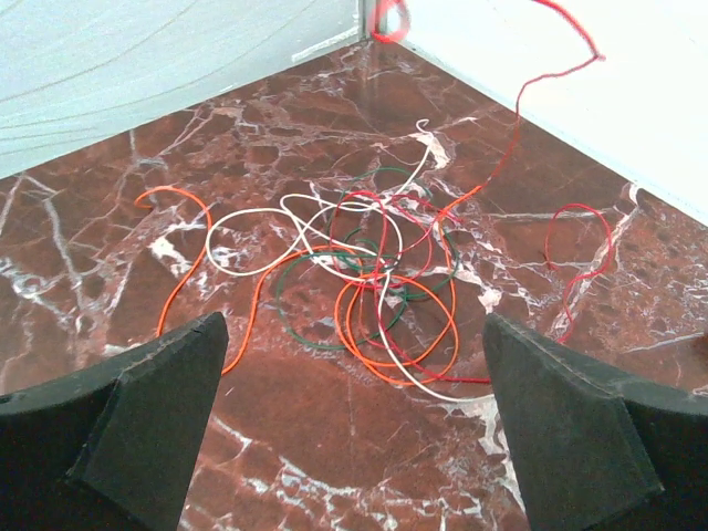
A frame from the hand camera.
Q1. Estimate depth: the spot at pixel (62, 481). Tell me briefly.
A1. About 2.8 inches from the camera.

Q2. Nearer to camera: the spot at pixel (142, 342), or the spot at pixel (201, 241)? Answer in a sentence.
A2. Pretty sure it's the spot at pixel (142, 342).

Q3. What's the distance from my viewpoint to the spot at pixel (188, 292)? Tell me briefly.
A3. 14.0 inches from the camera.

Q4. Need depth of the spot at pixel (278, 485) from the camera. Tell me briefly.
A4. Estimated at 10.6 inches.

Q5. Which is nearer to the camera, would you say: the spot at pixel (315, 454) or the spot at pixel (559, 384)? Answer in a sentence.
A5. The nearer one is the spot at pixel (559, 384).

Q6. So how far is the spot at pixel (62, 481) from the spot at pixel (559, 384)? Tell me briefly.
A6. Estimated: 3.8 inches.

